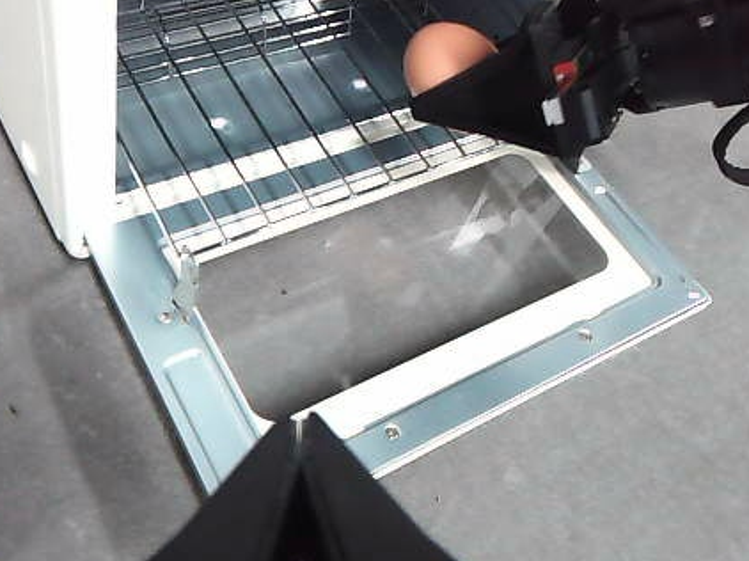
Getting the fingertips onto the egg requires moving 7.3 cm to the right, 1.8 cm up and 32.3 cm forward.
